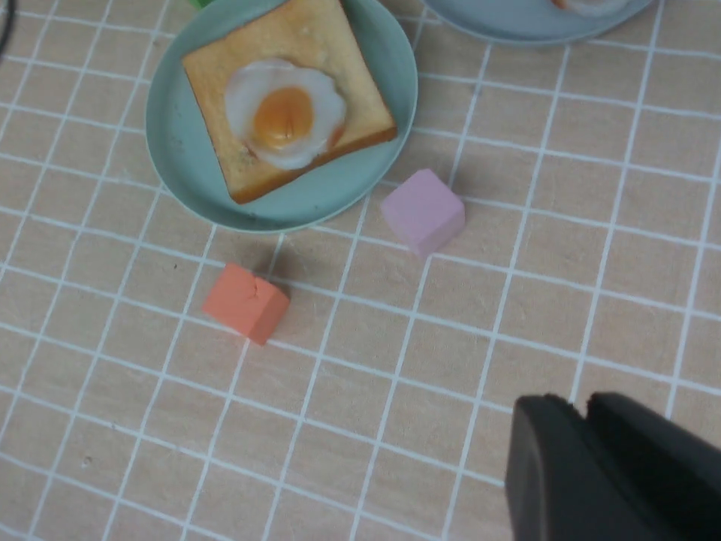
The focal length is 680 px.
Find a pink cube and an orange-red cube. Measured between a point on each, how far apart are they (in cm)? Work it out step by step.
Pink cube: pixel (423, 211), depth ~ 39.5 cm
Orange-red cube: pixel (245, 303), depth ~ 40.8 cm
Gap in the image plane ~ 11.7 cm
Depth gap = 40.8 - 39.5 = 1.3 cm
Distance = sqrt(gap in the image plane**2 + depth gap**2) = sqrt(11.7**2 + 1.3**2) = 11.8 cm
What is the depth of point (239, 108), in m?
0.455
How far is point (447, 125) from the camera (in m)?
0.446
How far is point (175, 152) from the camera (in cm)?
48.4
